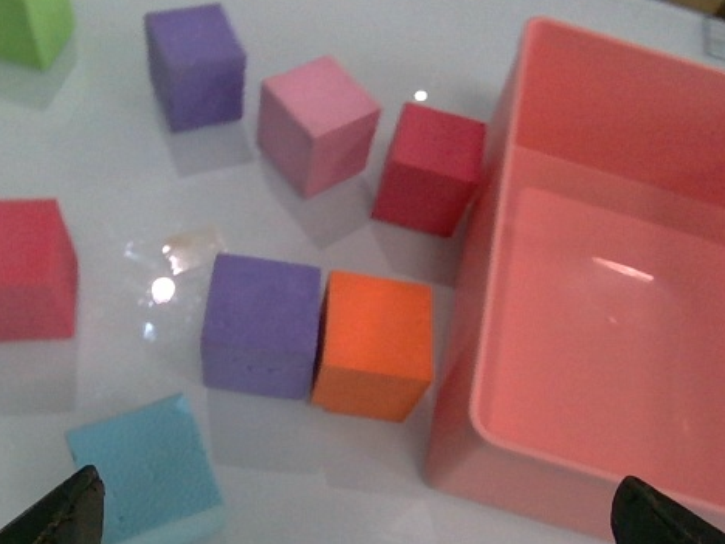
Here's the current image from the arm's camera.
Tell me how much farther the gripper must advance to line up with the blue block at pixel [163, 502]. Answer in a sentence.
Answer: Along the gripper's pointing direction, the blue block at pixel [163, 502] lies ahead of the fingertips by 0.130 m.
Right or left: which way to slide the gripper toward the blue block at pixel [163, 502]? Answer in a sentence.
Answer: The side of the gripper that the blue block at pixel [163, 502] is on is the left.
